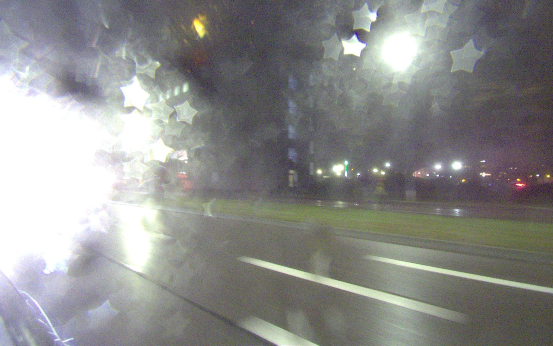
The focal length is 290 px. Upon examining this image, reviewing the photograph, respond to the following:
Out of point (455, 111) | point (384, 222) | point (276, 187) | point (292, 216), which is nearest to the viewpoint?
point (384, 222)

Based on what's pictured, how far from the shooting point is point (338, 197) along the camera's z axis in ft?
85.0

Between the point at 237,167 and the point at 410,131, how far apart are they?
27228 mm

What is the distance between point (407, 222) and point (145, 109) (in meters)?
66.1

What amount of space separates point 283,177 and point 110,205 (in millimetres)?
33182

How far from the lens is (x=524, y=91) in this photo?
1487cm

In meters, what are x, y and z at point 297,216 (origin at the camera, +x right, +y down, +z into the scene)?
(0.84, 1.43, 9.40)

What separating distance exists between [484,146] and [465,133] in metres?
1.42

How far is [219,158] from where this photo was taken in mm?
46123

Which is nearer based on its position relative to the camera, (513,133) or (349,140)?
(513,133)

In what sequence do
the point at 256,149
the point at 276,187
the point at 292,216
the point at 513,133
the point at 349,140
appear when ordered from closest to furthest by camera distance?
1. the point at 292,216
2. the point at 513,133
3. the point at 349,140
4. the point at 256,149
5. the point at 276,187

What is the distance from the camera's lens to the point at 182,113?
5400 cm

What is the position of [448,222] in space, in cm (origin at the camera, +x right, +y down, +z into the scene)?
(493, 136, 802)

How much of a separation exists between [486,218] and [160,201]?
14.6m

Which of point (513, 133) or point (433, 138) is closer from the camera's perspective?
point (513, 133)

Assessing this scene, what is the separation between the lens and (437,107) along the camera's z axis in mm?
19937

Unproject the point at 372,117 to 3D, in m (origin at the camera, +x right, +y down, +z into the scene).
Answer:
(8.16, -4.32, 23.33)

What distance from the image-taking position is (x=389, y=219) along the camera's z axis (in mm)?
8834

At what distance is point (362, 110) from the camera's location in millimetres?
23214

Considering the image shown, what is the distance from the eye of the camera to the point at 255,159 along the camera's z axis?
42.5 meters

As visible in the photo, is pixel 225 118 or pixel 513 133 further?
pixel 225 118

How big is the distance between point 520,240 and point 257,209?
27.0ft

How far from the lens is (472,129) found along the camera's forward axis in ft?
61.5
